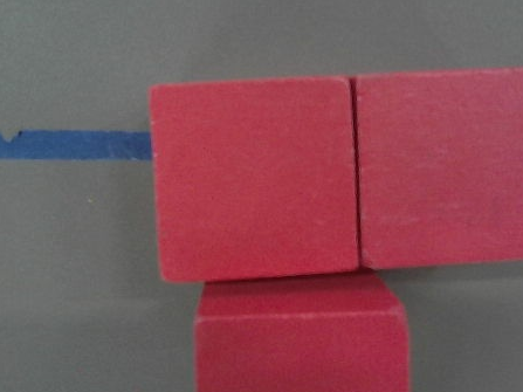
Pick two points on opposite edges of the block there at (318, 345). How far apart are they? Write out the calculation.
Physical size ≈ 5.0 cm
Edge pixels: (195, 345), (407, 345)
Size in the image = 407 - 195 = 212 px
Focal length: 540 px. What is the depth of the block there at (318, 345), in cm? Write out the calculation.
Depth = focal length * physical size / size in the image = 540 * 5.0 / 212 = 12.7 cm
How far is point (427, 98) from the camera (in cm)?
13.9
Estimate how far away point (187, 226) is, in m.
0.138
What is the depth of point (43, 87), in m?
0.182
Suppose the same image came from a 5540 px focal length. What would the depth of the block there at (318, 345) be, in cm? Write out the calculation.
Depth = focal length * physical size / size in the image = 5540 * 5.0 / 212 = 130.7 cm
